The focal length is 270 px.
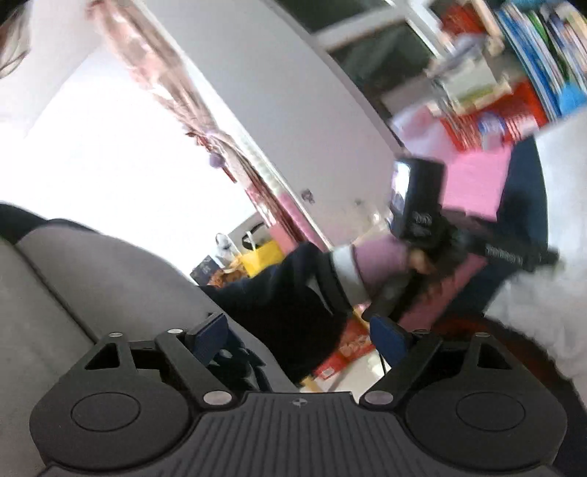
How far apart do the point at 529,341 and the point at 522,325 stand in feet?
0.063

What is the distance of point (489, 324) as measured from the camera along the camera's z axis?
0.194 metres

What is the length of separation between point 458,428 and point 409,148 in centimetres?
81.6

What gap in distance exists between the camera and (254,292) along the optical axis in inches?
12.50

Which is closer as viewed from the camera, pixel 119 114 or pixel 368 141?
pixel 368 141

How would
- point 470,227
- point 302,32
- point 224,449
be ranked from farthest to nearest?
point 302,32 > point 470,227 > point 224,449

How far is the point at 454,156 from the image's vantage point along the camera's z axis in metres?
0.715

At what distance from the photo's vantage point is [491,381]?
0.178 ft

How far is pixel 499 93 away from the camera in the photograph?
36.4cm

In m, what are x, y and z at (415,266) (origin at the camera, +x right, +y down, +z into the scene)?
(0.111, 0.012, 0.248)

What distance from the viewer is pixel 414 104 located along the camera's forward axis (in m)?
0.708

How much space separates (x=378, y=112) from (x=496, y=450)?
0.857m

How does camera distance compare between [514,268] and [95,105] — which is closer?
[514,268]

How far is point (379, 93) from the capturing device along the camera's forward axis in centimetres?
72.1

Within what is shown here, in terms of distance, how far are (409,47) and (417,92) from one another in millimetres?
190

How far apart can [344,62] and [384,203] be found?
46.9cm

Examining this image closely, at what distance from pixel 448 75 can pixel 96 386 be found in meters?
0.767

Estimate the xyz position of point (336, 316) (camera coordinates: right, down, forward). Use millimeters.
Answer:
(42, 69, 300)

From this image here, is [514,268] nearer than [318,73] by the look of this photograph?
Yes

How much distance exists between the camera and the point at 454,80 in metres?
0.482

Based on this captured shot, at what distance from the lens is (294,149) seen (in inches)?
28.90

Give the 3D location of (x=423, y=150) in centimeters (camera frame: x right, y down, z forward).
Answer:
(37.1, -30.8, 72.1)

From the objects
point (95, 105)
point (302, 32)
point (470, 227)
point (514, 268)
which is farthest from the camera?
point (95, 105)
